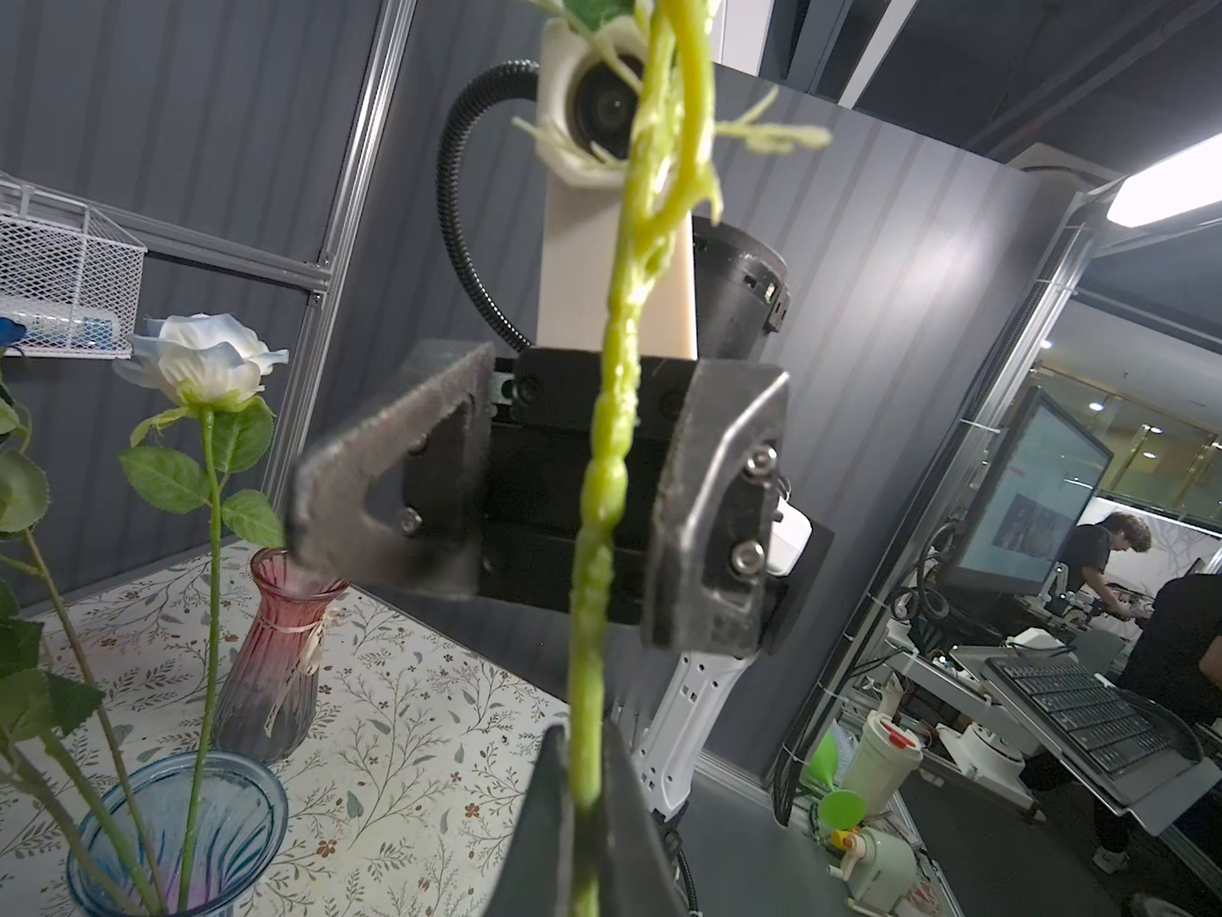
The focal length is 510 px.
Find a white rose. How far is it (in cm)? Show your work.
Pixel: (204, 358)
Endpoints: (180, 405), (223, 315)
Apparent size = sqrt((223 - 180)^2 + (405 - 315)^2) = 100 px
True size ≈ 5.9 cm
Depth = focal length * true size / apparent size = 510 * 5.9 / 100 = 30.1 cm
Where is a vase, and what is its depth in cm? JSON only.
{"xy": [269, 692], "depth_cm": 53.7}
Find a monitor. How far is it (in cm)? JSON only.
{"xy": [1049, 466], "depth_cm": 63.4}
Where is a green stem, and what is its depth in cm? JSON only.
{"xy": [208, 418], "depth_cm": 33.6}
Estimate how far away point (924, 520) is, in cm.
73.7
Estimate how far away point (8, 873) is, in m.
0.41
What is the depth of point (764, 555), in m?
0.12
